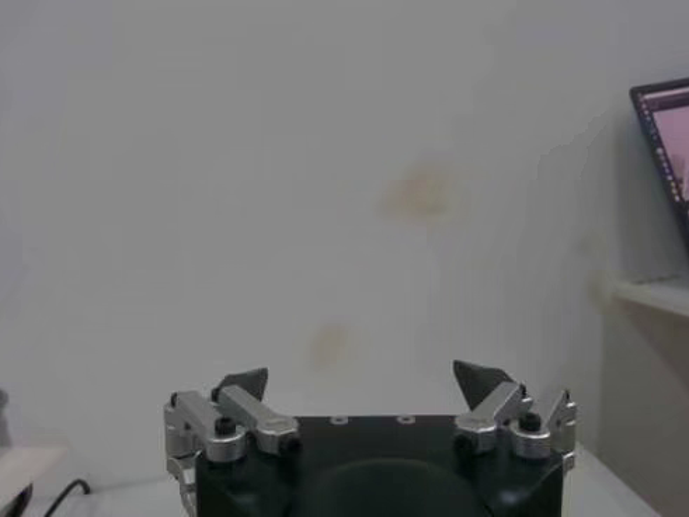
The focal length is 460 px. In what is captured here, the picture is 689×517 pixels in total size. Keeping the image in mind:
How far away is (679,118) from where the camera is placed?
57.0cm

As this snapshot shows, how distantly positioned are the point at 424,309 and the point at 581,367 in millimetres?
236

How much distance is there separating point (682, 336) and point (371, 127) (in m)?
0.512

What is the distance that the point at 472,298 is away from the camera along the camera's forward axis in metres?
0.620

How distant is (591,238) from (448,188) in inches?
8.11

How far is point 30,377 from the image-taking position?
60.2cm

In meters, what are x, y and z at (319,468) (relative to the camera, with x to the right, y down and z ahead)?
(-0.008, 0.063, 0.138)

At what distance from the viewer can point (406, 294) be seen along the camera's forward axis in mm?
615

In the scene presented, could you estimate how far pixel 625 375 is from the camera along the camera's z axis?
63.7 cm

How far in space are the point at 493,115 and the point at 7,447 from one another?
60.0 centimetres

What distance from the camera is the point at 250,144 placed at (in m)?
0.587

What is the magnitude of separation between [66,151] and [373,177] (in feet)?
1.277

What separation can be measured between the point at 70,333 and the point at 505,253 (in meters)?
0.584

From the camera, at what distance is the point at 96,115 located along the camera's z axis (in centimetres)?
57.3

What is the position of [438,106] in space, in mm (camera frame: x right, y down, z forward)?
(120, -194, 594)

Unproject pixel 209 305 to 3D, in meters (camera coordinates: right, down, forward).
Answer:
(-0.177, 0.062, 0.604)

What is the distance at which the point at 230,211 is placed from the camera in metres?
0.593

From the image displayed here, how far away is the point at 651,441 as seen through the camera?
64.5cm
